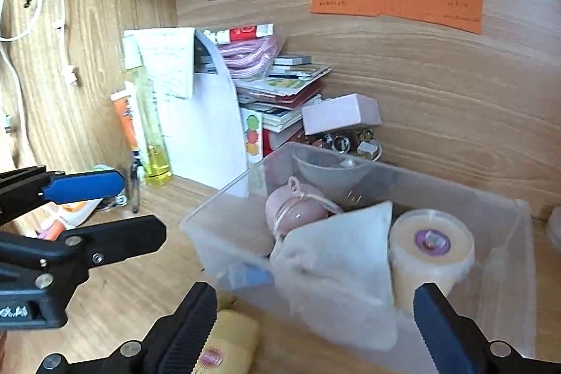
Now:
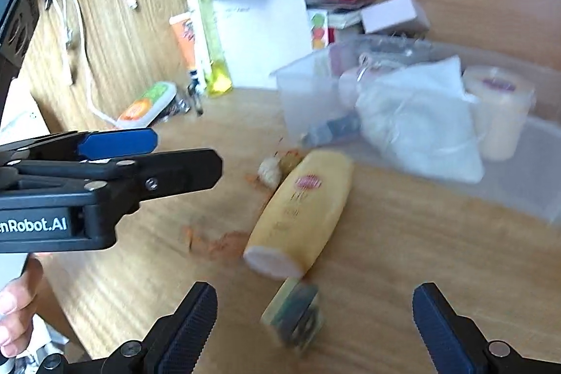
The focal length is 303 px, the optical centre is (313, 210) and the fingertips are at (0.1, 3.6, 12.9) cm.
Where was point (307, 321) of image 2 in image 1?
out of view
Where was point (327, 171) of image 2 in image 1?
[230, 346]
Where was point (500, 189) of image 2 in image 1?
[409, 359]
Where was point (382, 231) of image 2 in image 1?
out of view
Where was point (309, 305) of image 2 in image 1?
out of view
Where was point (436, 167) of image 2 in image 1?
[345, 336]
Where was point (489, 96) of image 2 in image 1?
[414, 265]
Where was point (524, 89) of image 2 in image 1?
[457, 254]
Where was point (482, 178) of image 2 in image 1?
[393, 346]
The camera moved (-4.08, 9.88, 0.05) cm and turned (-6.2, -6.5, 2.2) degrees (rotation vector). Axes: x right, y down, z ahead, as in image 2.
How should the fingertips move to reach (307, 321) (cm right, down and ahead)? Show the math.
Same point in image 1: out of view, so can't triangulate
Depth by eye ≈ 13.0 cm
Right of the camera ≈ -0.3 cm
Down from the camera ≈ 5.0 cm
From the fingertips = (right, down, depth) − fingertips = (-0.3, 5.0, 13.0) − (0.1, 3.6, 12.9) = (-0.4, 1.4, 0.1) cm
Would the fingertips close on that exact spot? maybe
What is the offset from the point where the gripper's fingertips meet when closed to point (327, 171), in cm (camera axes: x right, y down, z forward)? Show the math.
Same point in image 1: (230, 346)
Lens distortion: too large to triangulate
Depth by eye ≈ 20.0 cm
Right of the camera = (x − centre x) × depth / focal length = (327 − 313) × 20.0 / 303 = 0.9 cm
Down from the camera = (y − centre y) × depth / focal length = (171 − 210) × 20.0 / 303 = -2.6 cm
From the fingertips = (right, down, depth) − fingertips = (0.9, -2.6, 20.0) − (0.1, 3.6, 12.9) = (0.8, -6.2, 7.1) cm
Would the fingertips close on that exact spot? no
